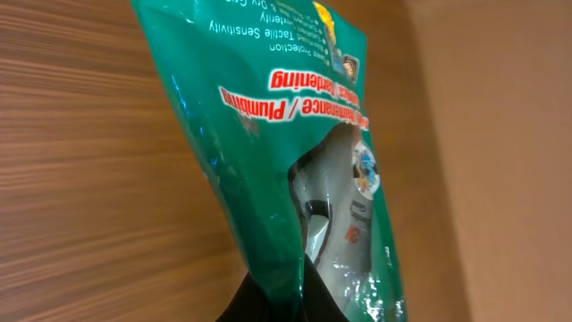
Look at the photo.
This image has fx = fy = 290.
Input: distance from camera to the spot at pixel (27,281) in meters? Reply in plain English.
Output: The distance between the camera and the spot at pixel (27,281) comes out to 0.140 m.
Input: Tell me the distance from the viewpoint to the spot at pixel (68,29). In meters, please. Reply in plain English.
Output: Looking through the camera, the spot at pixel (68,29) is about 0.165 m away.
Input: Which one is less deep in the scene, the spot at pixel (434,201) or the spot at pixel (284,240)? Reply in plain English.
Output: Of the spot at pixel (434,201) and the spot at pixel (284,240), the shallower in depth is the spot at pixel (284,240).
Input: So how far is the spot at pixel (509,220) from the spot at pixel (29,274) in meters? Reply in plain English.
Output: In the real scene, the spot at pixel (509,220) and the spot at pixel (29,274) are separated by 0.483 m, point to point.
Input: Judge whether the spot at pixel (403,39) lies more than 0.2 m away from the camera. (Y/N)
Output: Y
